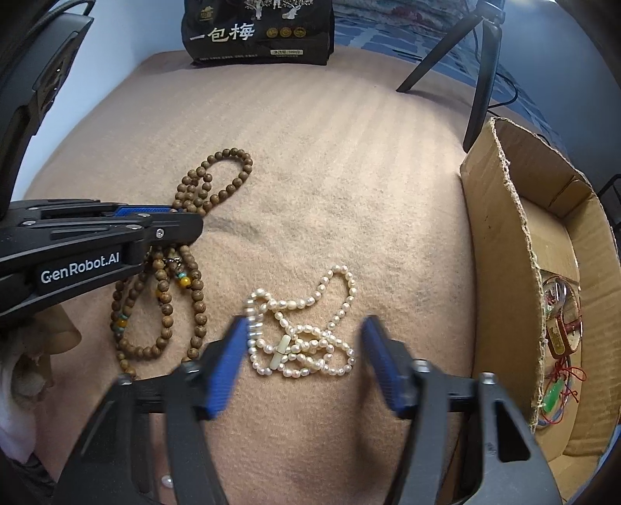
the point at (486, 308) distance to camera	10.3 cm
the point at (137, 345) z-depth	11.1 cm
the point at (405, 223) depth estimate	14.2 cm
further back: the point at (486, 321) or the point at (125, 174)	The point at (125, 174)
range the point at (405, 223) to the point at (137, 345)	18.4 cm
distance between the point at (270, 182) and the point at (486, 308)	15.7 cm
the point at (270, 182) camera range	15.7 cm
